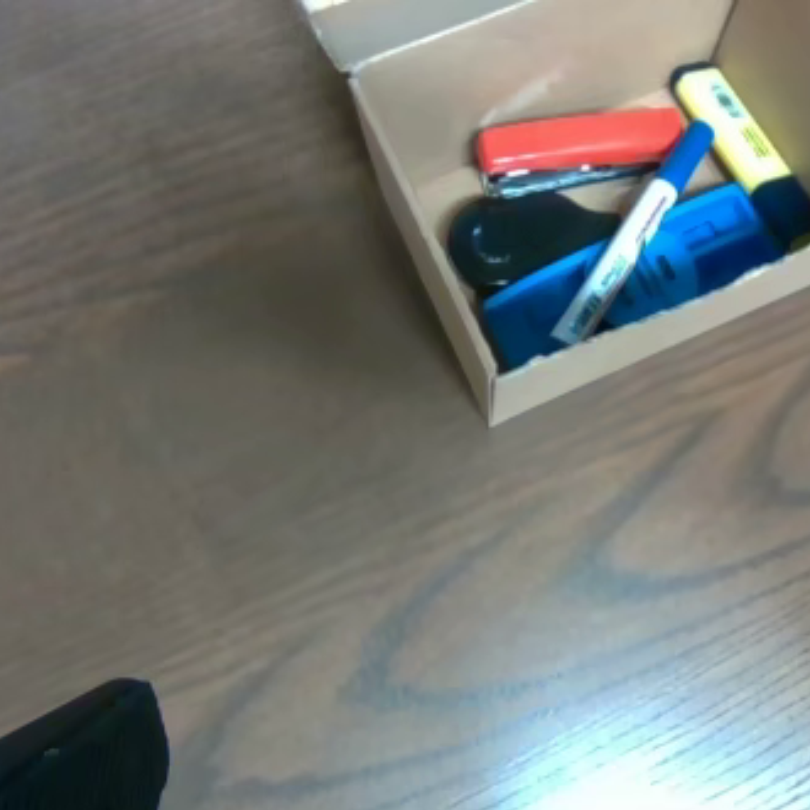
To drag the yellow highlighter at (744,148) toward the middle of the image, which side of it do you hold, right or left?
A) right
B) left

B)

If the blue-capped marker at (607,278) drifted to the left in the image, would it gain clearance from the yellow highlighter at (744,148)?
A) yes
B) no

A)

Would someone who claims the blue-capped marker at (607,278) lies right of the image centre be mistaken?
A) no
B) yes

A)

